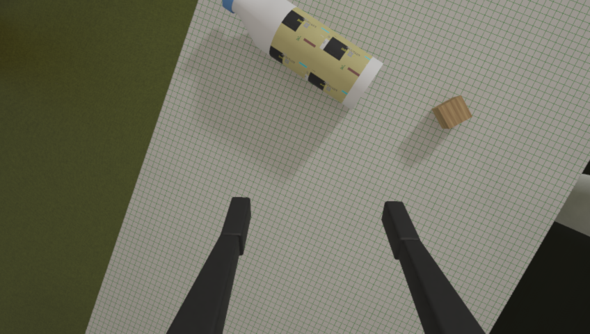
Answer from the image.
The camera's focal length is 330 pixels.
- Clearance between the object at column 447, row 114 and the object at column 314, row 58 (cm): 8.6
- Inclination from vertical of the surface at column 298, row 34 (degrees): 86
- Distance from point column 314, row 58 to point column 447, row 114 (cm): 17.7
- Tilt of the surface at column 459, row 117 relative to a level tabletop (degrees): 0
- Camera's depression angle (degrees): 80
